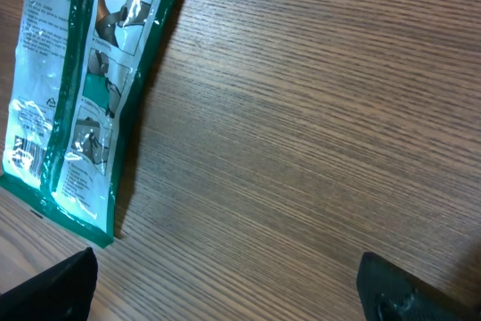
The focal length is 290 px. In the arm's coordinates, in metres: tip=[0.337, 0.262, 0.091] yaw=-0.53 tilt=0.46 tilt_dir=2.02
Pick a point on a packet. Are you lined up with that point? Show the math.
Packet: pixel (88, 39)
Spot straight below the gripper: (286, 188)
Offset right in the picture ≈ -0.151 m
Offset up in the picture ≈ 0.101 m
Picture right, in the arm's axes = (cos(yaw), sin(yaw)) = (cos(-0.53), sin(-0.53)) = (0.863, -0.506)
Picture up, in the arm's axes = (-sin(yaw), cos(yaw)) = (0.506, 0.863)
Move = offset right × picture right + offset up × picture up = -0.151 × (0.863, -0.506) + 0.101 × (0.506, 0.863) = (-0.079, 0.164) m
New position = tip + move = (0.337, 0.262) + (-0.079, 0.164) = (0.258, 0.426) m
Length of the move = √((-0.079)² + 0.164²) = 0.182 m
Lined up (within 0.02 m)? 0.182 ≥ 0.02, so no
